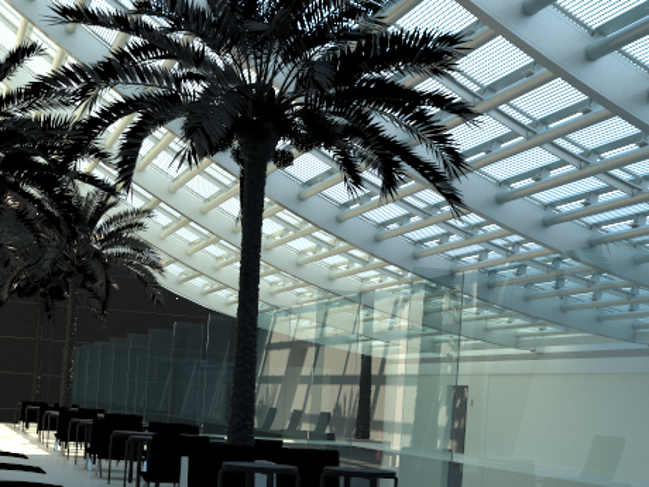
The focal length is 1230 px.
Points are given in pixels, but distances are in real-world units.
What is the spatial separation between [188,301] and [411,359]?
112 ft

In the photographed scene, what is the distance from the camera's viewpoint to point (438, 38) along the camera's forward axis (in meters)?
14.1

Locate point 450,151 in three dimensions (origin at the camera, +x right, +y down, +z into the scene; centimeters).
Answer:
(147, -104, 1458)

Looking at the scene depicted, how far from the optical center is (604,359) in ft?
28.5

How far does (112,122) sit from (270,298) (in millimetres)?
24419

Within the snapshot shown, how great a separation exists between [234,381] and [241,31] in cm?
381

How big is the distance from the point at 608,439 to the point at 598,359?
1.98ft

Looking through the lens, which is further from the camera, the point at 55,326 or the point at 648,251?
the point at 55,326

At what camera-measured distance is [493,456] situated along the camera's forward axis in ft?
33.5

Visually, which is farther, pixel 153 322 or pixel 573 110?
pixel 153 322

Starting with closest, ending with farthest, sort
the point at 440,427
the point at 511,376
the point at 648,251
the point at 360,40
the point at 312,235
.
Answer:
1. the point at 648,251
2. the point at 511,376
3. the point at 440,427
4. the point at 360,40
5. the point at 312,235

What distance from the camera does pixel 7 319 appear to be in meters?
42.7

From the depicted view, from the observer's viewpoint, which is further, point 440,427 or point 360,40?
point 360,40

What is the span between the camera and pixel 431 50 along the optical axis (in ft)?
43.2

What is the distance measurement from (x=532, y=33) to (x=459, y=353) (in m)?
5.25

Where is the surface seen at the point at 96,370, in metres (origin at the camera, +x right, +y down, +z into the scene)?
(-6.04, 3.37, 32.52)

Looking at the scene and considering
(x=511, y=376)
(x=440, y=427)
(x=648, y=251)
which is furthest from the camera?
(x=440, y=427)

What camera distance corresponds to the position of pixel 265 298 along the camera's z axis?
3873 cm

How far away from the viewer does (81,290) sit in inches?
1580

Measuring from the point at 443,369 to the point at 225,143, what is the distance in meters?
4.15

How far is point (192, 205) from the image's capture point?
32.1 metres

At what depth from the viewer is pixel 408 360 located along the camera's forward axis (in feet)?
36.0

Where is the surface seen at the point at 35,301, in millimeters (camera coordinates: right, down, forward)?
(-10032, 2048, 43049)
